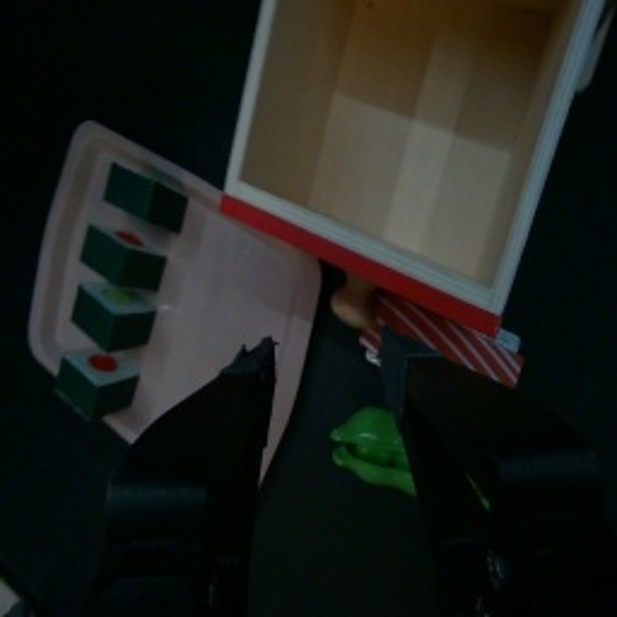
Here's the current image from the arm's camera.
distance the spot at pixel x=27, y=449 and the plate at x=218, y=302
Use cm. ~20.9 cm
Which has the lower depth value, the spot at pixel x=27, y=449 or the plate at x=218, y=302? The plate at x=218, y=302
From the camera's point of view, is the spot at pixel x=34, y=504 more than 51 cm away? No
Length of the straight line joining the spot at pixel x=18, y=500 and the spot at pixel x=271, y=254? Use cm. ~28.0 cm
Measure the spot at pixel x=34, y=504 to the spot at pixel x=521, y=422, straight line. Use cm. ~37.7 cm
